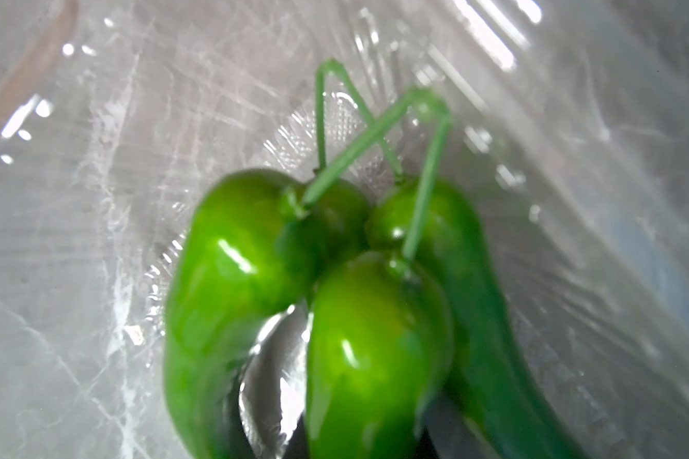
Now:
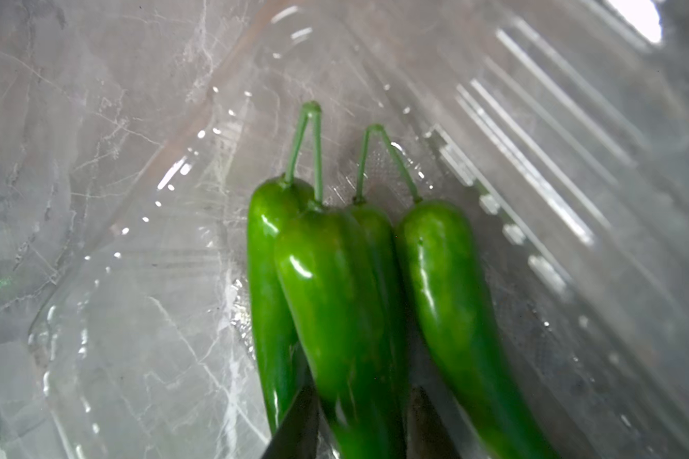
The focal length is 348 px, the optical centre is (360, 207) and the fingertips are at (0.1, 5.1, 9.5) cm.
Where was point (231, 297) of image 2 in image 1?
[123, 315]
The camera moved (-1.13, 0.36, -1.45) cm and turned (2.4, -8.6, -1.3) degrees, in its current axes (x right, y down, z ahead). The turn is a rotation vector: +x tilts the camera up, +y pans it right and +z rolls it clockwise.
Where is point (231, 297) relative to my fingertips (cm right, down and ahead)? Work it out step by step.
Same point in image 1: (123, 315)
Lens distortion: small
With the camera's turn undone = (123, 315) rotated by (-2.4, 8.6, 1.3) degrees = (188, 317)
Parallax in x = 188 − 231 = -43 px
Pixels from centre = 188 − 360 = -172 px
Depth = (focal length × move right − pixels from centre × move ahead) / parallax = (348 × (-1.13) − (-172) × (-1.45)) / (-43) = (-393.24 − 249.4) / (-43) = -642.64 / (-43) = 14.9 cm
Right of the camera ≈ -5.5 cm
Down from the camera ≈ 3.6 cm
Offset = (right, down, depth) − fingertips = (-5.5, 3.6, 14.9) − (0.1, 5.1, 9.5) = (-5.6, -1.5, 5.4) cm
Between the fingers? no
